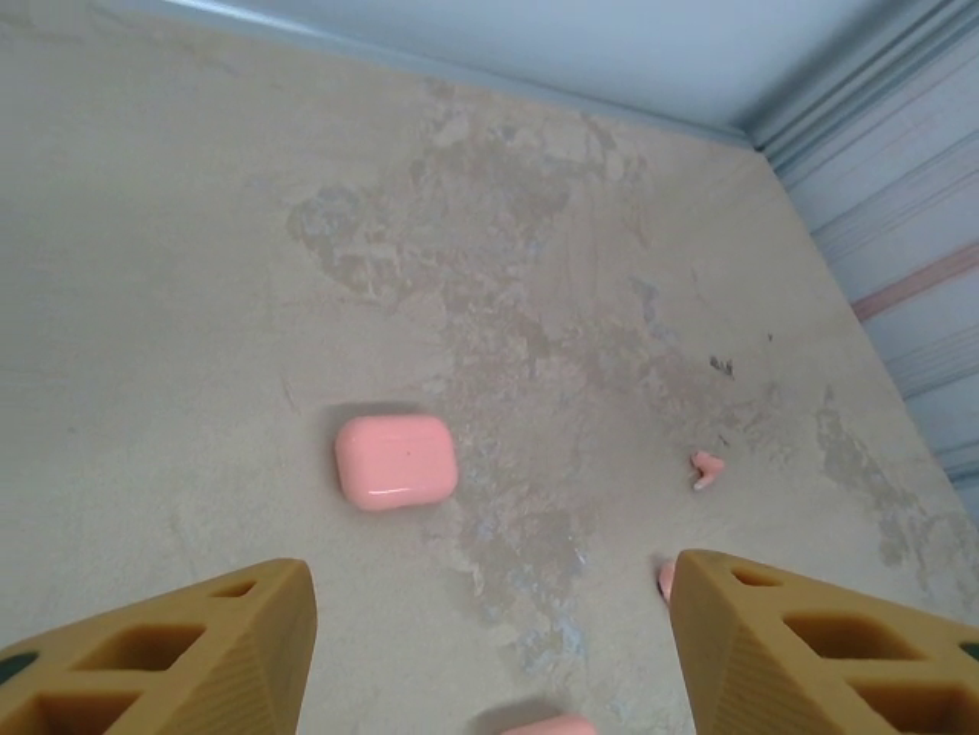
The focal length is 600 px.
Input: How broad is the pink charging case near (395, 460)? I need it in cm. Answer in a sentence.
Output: I'd say 5.7 centimeters.
